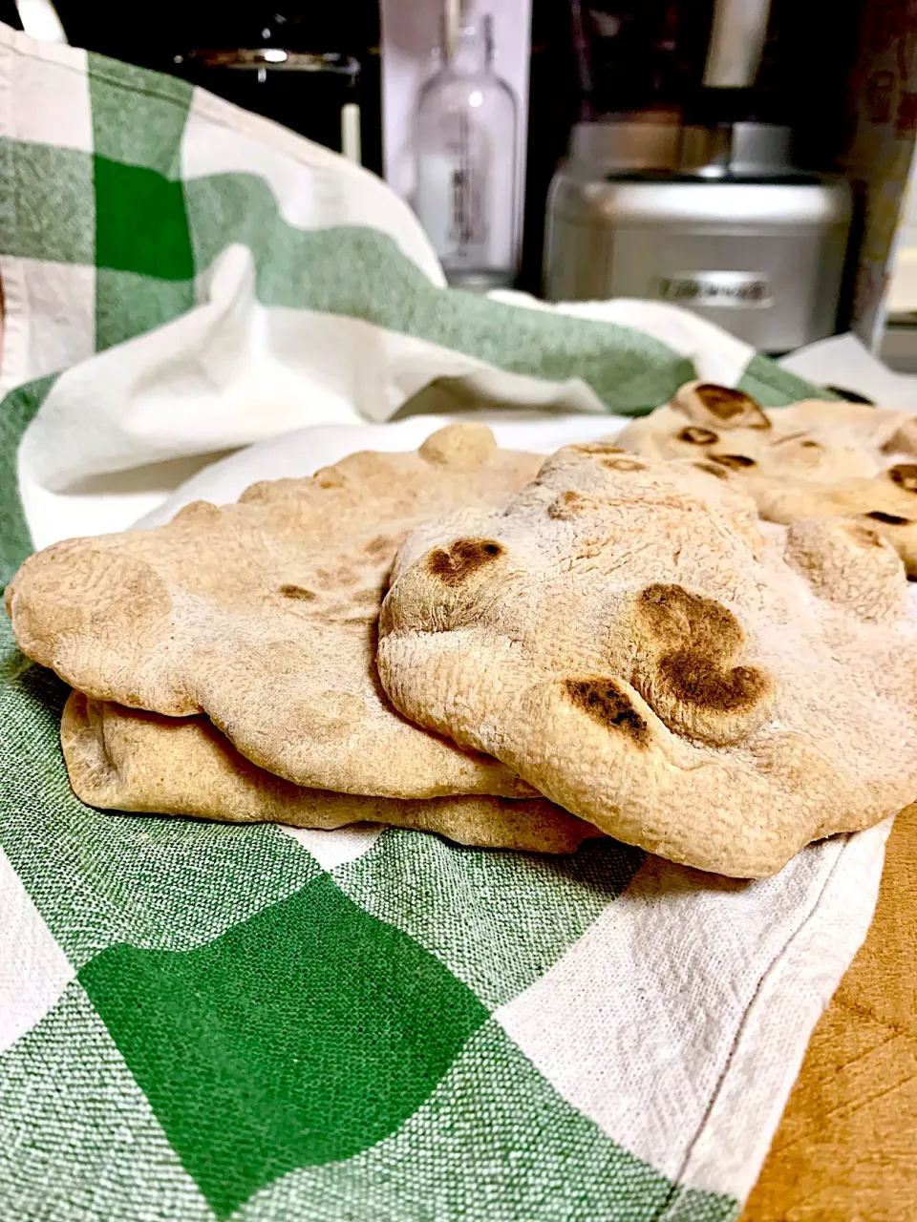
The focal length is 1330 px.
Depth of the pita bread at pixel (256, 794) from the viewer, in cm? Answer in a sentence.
The estimated depth of the pita bread at pixel (256, 794) from the camera is 43.8 centimetres.

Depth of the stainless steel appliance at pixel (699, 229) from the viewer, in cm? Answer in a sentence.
The estimated depth of the stainless steel appliance at pixel (699, 229) from the camera is 79.4 centimetres.

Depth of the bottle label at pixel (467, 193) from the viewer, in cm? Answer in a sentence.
The estimated depth of the bottle label at pixel (467, 193) from the camera is 85.4 centimetres.

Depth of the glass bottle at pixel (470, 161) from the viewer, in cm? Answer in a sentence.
The estimated depth of the glass bottle at pixel (470, 161) from the camera is 84.6 centimetres.

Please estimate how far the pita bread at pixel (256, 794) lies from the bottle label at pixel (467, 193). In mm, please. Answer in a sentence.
A string stretched from the pita bread at pixel (256, 794) to the bottle label at pixel (467, 193) would measure 535 millimetres.

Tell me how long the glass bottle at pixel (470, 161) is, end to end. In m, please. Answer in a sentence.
Measured along its longest side, the glass bottle at pixel (470, 161) is about 0.171 metres.

